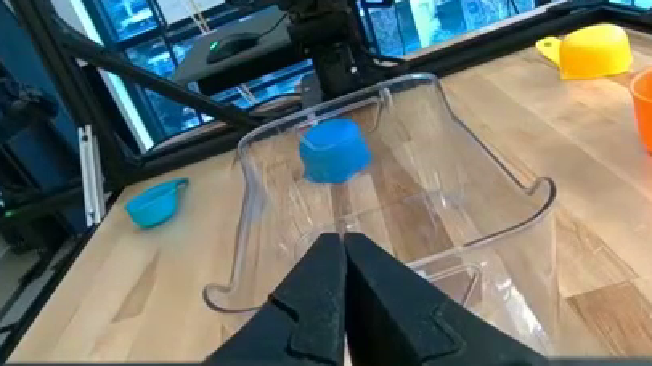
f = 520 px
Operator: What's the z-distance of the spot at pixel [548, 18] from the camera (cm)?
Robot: about 76.7 cm
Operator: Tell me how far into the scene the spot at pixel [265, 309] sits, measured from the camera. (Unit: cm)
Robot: about 7.2 cm
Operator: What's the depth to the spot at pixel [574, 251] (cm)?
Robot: about 35.2 cm
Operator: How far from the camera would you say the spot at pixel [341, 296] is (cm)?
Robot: about 7.8 cm
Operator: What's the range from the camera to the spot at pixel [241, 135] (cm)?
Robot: about 76.5 cm
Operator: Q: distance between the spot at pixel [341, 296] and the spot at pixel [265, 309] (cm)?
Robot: about 1.2 cm
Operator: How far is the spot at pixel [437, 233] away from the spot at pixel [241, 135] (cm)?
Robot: about 42.2 cm
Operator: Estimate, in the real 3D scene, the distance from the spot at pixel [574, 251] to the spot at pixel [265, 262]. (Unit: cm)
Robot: about 24.4 cm
